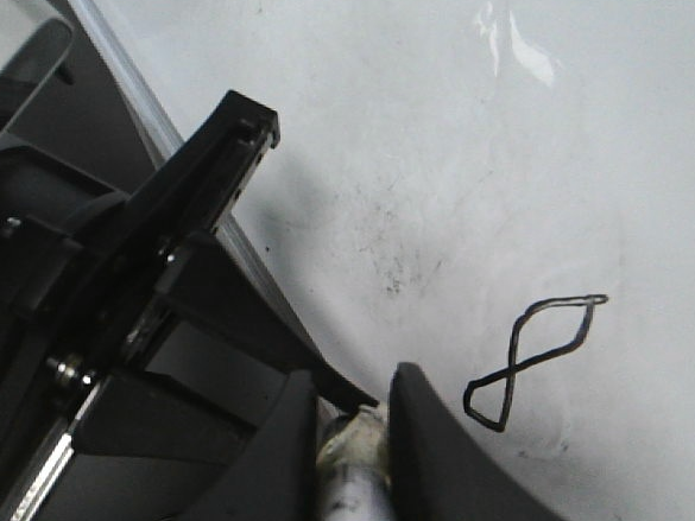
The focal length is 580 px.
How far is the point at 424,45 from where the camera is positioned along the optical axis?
0.234m

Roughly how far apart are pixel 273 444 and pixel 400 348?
16.4 cm

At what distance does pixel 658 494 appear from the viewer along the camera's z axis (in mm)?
187

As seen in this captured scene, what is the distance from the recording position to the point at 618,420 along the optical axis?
7.64 inches

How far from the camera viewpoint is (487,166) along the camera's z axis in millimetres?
216

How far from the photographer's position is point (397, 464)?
0.300 feet

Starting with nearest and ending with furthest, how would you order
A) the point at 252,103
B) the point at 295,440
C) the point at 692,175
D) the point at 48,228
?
the point at 295,440
the point at 48,228
the point at 692,175
the point at 252,103

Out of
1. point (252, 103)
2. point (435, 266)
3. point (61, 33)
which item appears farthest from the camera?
point (435, 266)

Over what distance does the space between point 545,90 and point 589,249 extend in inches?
2.23

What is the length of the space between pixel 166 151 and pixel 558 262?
25.3cm

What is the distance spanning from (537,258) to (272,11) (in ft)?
0.618

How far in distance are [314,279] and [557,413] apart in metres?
0.123

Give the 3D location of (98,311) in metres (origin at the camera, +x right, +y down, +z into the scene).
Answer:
(-0.071, 0.014, 0.166)

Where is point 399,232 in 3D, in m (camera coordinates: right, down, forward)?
(0.022, -0.012, 0.243)

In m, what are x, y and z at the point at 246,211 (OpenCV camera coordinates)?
(-0.054, -0.026, 0.313)

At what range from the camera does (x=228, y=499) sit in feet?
0.232

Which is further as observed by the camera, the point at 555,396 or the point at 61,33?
the point at 555,396

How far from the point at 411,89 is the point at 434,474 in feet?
0.625

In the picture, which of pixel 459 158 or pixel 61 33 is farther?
pixel 459 158

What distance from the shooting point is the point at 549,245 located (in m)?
0.204

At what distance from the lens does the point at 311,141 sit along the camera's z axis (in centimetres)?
27.9

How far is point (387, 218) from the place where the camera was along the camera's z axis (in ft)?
0.810

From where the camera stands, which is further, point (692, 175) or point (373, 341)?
point (373, 341)
